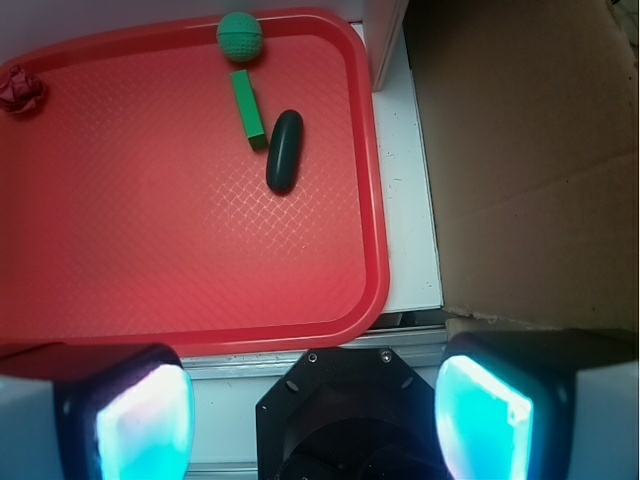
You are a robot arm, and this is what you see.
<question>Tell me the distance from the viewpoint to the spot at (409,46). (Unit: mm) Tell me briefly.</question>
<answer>Seen from the camera, the spot at (409,46) lies at a depth of 297 millimetres.</answer>
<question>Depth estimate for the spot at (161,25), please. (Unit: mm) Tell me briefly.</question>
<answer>The spot at (161,25) lies at roughly 292 millimetres from the camera.</answer>
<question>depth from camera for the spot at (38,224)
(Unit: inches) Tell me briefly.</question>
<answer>From the viewpoint of this photo, the spot at (38,224) is 11.4 inches away.</answer>
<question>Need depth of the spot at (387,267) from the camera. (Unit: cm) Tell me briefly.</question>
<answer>The depth of the spot at (387,267) is 28.2 centimetres.</answer>
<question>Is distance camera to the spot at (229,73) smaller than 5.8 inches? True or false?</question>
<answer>false</answer>
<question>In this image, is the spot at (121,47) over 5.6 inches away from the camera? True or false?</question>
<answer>true</answer>
